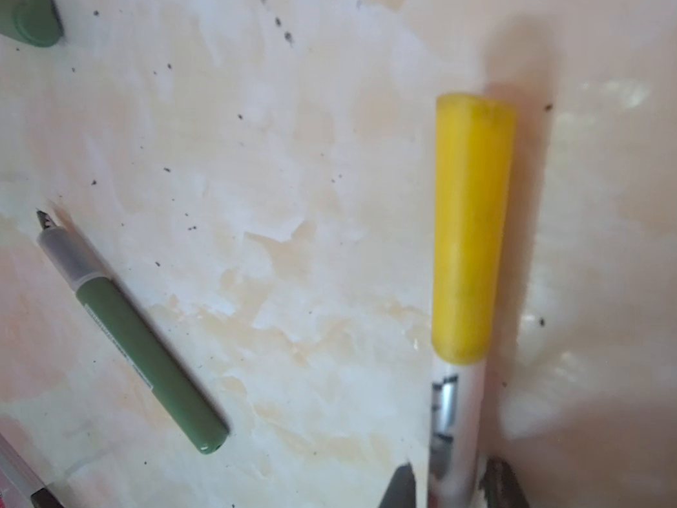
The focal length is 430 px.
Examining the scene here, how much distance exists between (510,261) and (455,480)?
4.3 centimetres

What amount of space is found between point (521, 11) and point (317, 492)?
141 mm

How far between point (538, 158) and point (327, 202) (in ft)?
0.168

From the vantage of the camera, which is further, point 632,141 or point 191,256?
point 191,256

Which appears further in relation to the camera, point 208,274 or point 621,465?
point 208,274

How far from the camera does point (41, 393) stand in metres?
0.356

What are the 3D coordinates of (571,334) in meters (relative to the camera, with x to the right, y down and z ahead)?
(0.041, 0.013, 0.069)

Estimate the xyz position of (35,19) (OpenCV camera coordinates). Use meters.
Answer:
(-0.089, -0.068, 0.159)

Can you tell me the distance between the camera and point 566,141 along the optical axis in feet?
0.198

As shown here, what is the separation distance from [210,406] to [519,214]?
146 mm

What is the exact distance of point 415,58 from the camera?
0.075 meters

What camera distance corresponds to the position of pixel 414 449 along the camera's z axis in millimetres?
108

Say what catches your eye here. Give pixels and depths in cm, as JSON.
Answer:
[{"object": "slim white-and-yellow marker pen", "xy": [453, 406], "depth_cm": 7.8}, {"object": "stubby yellow plastic cap", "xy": [471, 227], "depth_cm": 6.4}]

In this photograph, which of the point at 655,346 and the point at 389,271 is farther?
the point at 389,271

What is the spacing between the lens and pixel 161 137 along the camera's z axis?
0.473 ft

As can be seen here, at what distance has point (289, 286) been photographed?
0.123 metres

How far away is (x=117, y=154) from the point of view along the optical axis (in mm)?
166

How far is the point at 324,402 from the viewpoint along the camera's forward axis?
0.129 m
